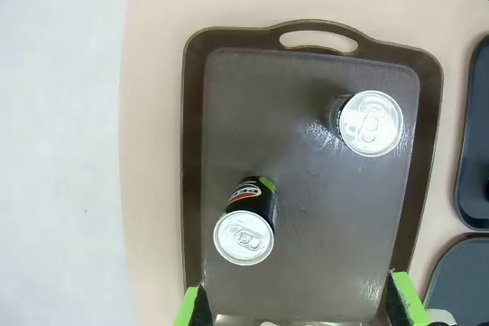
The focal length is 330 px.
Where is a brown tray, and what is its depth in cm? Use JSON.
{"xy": [256, 94], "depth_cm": 35.1}
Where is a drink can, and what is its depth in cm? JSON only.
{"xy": [366, 118], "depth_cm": 24.1}
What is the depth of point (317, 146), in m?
0.365
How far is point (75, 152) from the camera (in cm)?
130.0
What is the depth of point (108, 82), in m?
1.198
